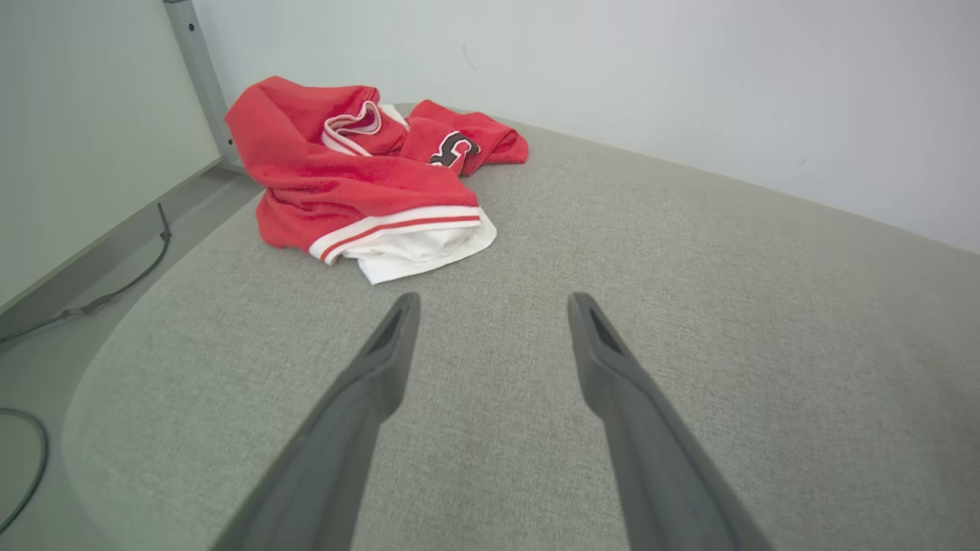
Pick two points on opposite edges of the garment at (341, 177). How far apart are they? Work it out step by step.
True span: about 19.0 cm
Edges: (240, 153), (482, 212)
Span in the image = sqrt((482 - 240)^2 + (212 - 153)^2) = 249 px
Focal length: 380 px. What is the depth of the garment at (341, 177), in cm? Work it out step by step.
Distance = focal length * true span / span in the image = 380 * 19.0 / 249 = 29.0 cm
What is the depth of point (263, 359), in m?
0.225
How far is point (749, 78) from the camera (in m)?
0.528
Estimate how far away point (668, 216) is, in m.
0.352
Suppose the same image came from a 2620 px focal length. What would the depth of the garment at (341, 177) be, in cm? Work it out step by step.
Distance = focal length * true span / span in the image = 2620 * 19.0 / 249 = 199.9 cm
